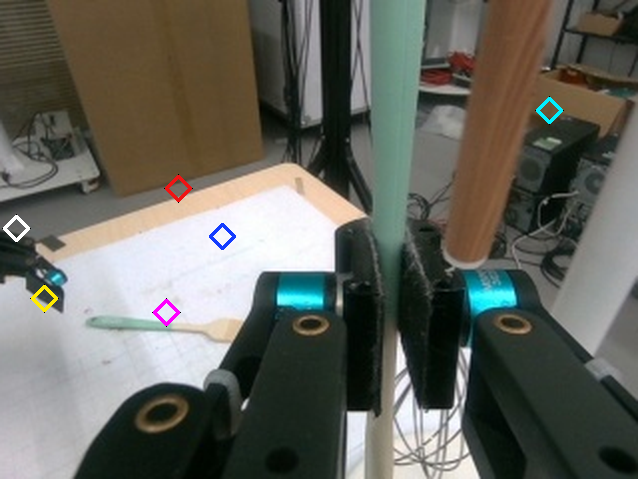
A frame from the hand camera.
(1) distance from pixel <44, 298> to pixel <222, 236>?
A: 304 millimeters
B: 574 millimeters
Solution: A: 304 millimeters
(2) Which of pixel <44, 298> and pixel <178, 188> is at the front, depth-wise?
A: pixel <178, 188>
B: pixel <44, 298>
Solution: B: pixel <44, 298>
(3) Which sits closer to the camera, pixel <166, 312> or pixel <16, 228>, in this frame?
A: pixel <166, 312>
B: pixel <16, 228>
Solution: A: pixel <166, 312>
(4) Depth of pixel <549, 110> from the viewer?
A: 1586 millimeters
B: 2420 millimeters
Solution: B: 2420 millimeters
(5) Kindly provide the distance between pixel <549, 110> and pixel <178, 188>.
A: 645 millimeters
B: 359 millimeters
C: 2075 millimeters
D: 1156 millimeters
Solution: C: 2075 millimeters
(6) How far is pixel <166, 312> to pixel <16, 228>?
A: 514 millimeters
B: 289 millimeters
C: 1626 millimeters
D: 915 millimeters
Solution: C: 1626 millimeters
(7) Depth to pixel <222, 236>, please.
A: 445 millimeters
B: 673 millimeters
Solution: B: 673 millimeters
